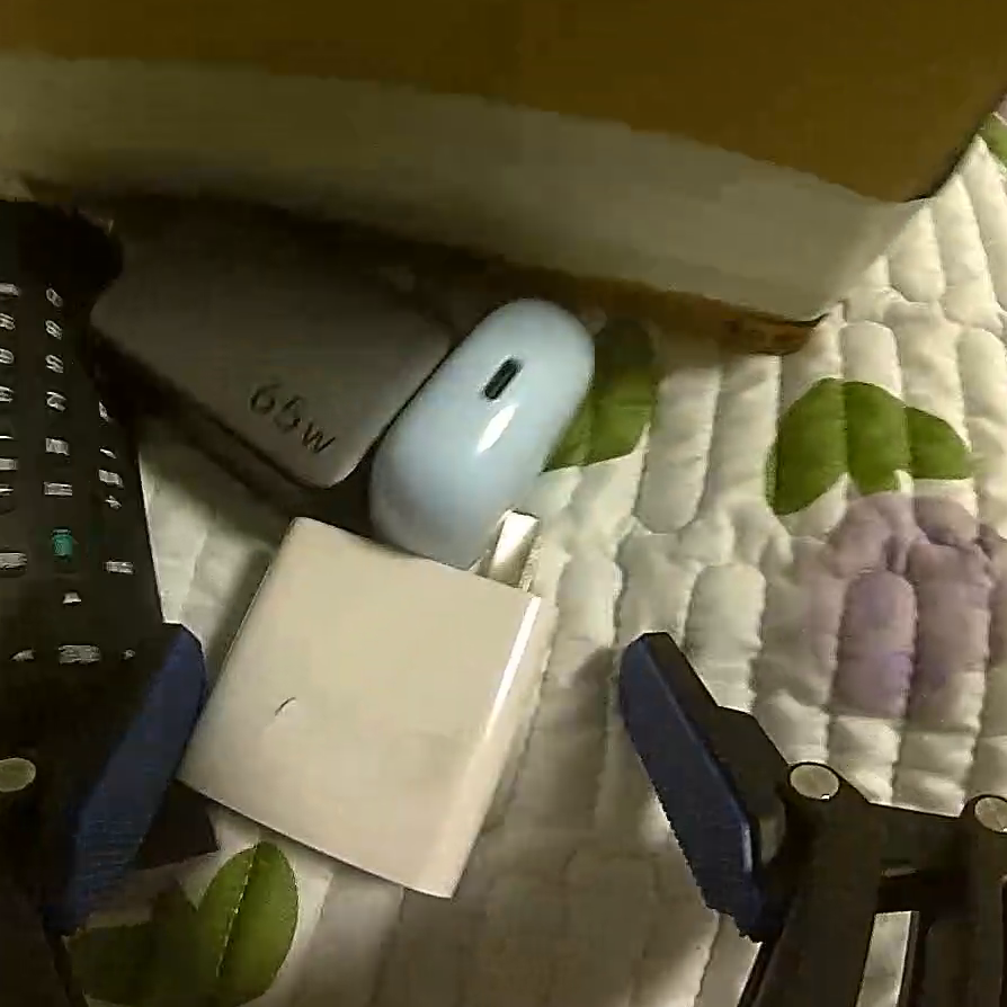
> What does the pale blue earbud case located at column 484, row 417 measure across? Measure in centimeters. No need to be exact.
2
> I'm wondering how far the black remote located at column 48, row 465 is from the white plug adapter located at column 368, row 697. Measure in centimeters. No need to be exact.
7
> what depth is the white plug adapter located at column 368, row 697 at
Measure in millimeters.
102
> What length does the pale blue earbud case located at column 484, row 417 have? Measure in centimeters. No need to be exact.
5
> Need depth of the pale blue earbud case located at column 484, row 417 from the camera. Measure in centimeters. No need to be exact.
10
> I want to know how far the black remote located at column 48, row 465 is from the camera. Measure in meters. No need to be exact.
0.12
